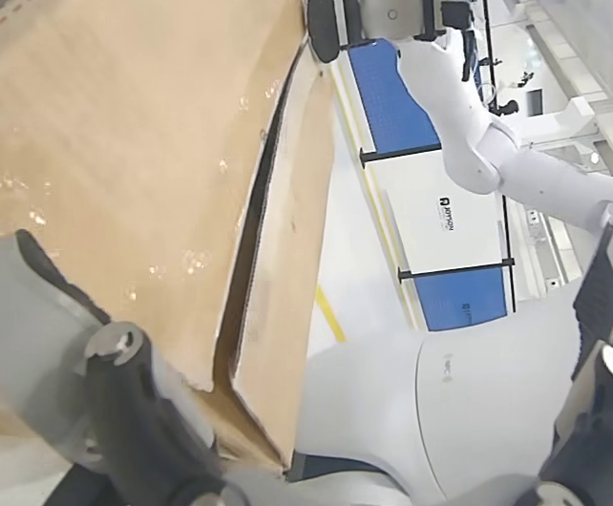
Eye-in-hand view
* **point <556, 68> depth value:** 591.6 centimeters
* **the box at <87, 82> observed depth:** 14.7 centimeters
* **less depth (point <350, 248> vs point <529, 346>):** point <529, 346>
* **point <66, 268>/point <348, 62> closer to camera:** point <66, 268>
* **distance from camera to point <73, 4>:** 14.4 centimeters
